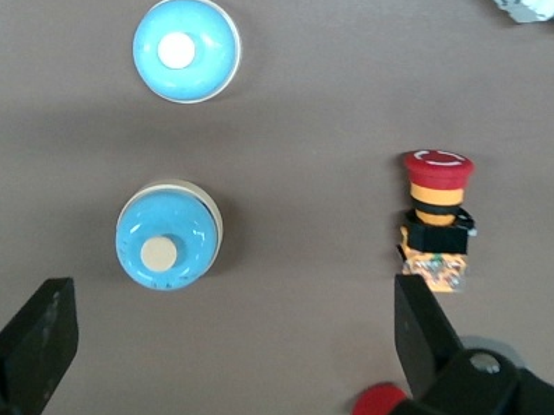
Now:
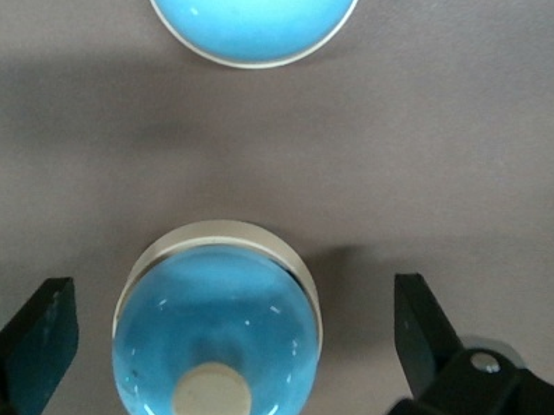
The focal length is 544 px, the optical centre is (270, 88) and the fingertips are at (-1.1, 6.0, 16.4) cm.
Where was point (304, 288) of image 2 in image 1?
[210, 211]
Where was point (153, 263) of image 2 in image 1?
[137, 196]
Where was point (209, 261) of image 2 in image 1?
[163, 196]
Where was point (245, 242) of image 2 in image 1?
[182, 188]
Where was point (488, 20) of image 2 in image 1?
[305, 80]
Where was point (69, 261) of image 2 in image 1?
[96, 202]
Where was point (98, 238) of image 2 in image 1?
[112, 189]
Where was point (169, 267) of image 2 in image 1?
[144, 198]
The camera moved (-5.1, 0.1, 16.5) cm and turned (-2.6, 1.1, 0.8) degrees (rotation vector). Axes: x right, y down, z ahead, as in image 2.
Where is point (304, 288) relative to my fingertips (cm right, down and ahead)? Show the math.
In image 1: (210, 211)
Lens distortion: small
With the camera's turn undone = (210, 211) rotated by (2.6, -1.1, -0.8) degrees = (202, 186)
Disparity in x = 202 - 304 = -102 px
Pixels from centre = 202 - 270 = -68 px
Depth = (focal length × move right - pixels from centre × move ahead) / disparity = (544 × (-5.1) - (-68) × 16.5) / (-102) = (-2774.4 - (-1122)) / (-102) = -1652.4 / (-102) = 16.2 cm
Right of the camera = (x - centre x) × depth / focal length = (304 - 270) × 16.2 / 544 = 1.0 cm
Down from the camera = (y - centre y) × depth / focal length = (288 - 88) × 16.2 / 544 = 6.0 cm
From the fingertips = (right, down, depth) - fingertips = (1.0, 6.0, 16.2) - (-1.1, 6.0, 16.4) = (2.1, 0.0, -0.2) cm
If I closed now, would that point be between the fingertips? maybe
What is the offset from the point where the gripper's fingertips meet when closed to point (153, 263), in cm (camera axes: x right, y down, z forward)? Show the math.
In image 1: (137, 196)
Lens distortion: small
With the camera's turn undone = (137, 196) rotated by (2.6, -1.1, -0.8) degrees = (128, 173)
Disparity in y = 173 - 263 = -90 px
Pixels from centre = 173 - 88 = 85 px
Depth = (focal length × move down - pixels from centre × move ahead) / disparity = (544 × 0.1 - 85 × 16.5) / (-90) = (54.4 - 1402.5) / (-90) = -1348.1 / (-90) = 15.0 cm
Right of the camera = (x - centre x) × depth / focal length = (153 - 270) × 15.0 / 544 = -3.2 cm
Down from the camera = (y - centre y) × depth / focal length = (263 - 88) × 15.0 / 544 = 4.8 cm
From the fingertips = (right, down, depth) - fingertips = (-3.2, 4.8, 15.0) - (-1.1, 6.0, 16.4) = (-2.1, -1.2, -1.4) cm
If I closed now, would that point be between the fingertips? maybe
